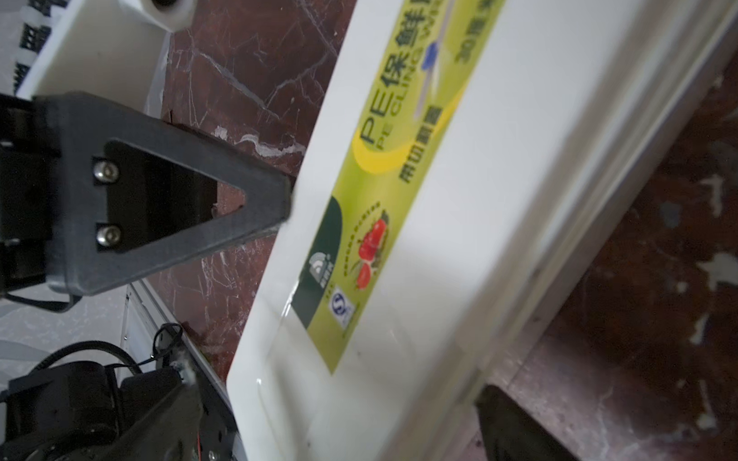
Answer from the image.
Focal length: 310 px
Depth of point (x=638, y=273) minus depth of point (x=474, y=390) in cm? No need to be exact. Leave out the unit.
5
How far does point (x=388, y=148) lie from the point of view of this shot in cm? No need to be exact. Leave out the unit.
8
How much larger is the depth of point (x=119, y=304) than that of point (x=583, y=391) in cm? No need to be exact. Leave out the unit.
40
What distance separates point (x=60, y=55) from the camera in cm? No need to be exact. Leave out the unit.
10
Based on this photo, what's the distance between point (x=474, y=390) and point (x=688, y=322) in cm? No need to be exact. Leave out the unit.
9
